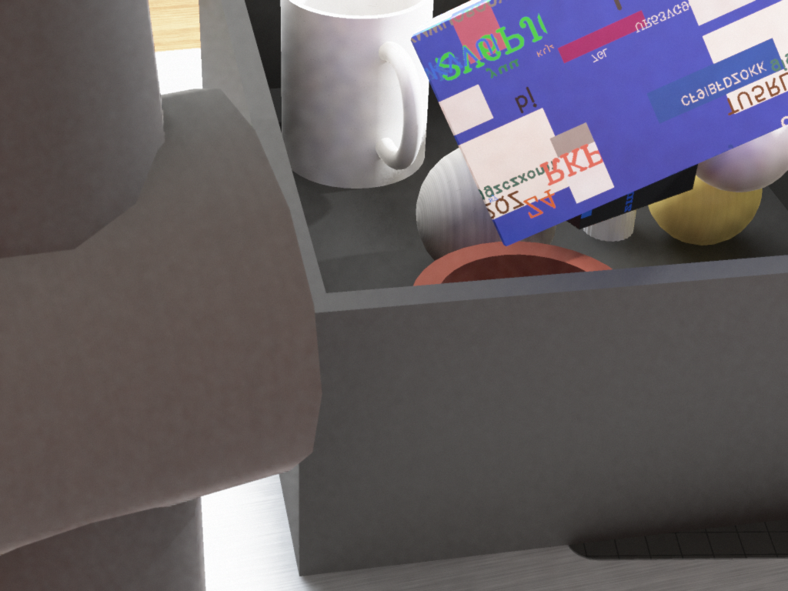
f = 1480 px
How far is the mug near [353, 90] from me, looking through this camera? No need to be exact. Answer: 74 cm
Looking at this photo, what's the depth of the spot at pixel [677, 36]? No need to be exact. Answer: 53 cm
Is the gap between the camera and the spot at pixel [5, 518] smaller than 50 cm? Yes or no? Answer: yes
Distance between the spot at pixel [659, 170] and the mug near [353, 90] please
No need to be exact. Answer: 24 cm
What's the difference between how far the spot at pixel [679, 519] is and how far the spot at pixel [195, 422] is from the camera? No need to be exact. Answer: 24 cm
